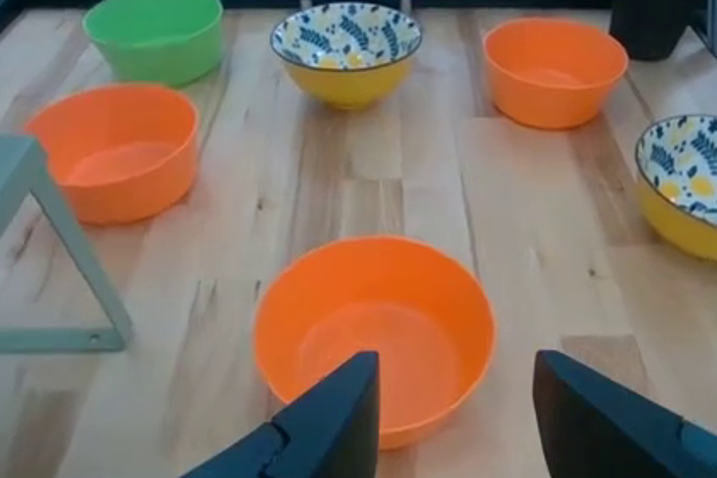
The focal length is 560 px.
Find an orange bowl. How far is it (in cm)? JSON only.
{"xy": [555, 58], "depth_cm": 50.2}
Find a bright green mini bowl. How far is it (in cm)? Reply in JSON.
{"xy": [154, 24], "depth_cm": 52.8}
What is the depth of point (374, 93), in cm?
44.8
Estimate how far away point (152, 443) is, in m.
0.278
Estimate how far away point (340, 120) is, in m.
0.464
